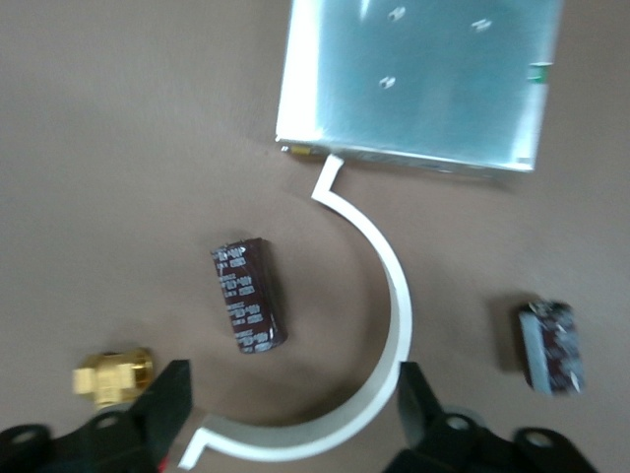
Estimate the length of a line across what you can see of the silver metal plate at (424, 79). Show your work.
True span ≈ 13.1 cm
Edges: (284, 70), (546, 89)
Span in pixels = √((546 - 284)² + (89 - 70)²) = 263 px
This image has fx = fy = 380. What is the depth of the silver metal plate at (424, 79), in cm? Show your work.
Distance = focal length · true span / span in pixels = 380 · 13.1 / 263 = 18.9 cm
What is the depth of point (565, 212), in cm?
23.3
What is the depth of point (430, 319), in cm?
23.8
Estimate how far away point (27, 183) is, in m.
0.229
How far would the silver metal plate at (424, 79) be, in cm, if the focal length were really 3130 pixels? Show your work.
Distance = focal length · true span / span in pixels = 3130 · 13.1 / 263 = 155.9 cm
